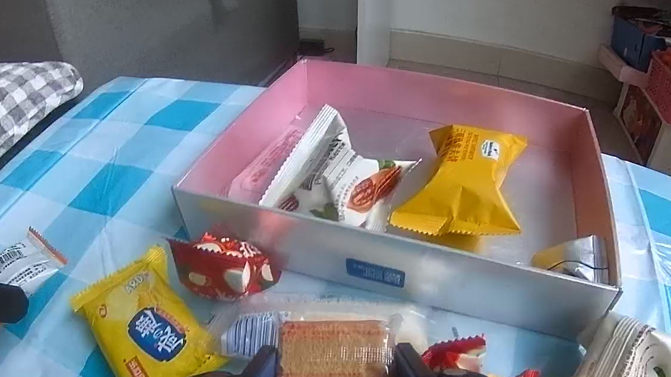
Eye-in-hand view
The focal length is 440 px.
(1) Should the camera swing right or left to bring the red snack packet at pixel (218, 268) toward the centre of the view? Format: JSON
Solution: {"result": "left"}
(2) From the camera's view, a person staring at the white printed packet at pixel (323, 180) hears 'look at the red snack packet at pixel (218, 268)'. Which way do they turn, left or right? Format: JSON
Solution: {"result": "left"}
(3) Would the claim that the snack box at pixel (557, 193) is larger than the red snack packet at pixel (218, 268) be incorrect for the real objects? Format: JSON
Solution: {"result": "no"}
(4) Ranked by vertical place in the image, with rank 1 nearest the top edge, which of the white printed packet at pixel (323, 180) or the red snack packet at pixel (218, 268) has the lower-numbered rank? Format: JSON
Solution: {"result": "the white printed packet"}
